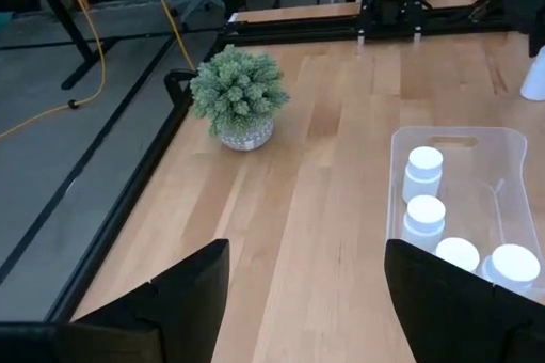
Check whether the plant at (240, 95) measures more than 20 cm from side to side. no
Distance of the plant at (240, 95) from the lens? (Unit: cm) around 48.4 cm
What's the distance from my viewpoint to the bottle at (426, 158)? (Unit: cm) around 40.0 cm
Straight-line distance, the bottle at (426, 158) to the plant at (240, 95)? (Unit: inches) around 10.1 in
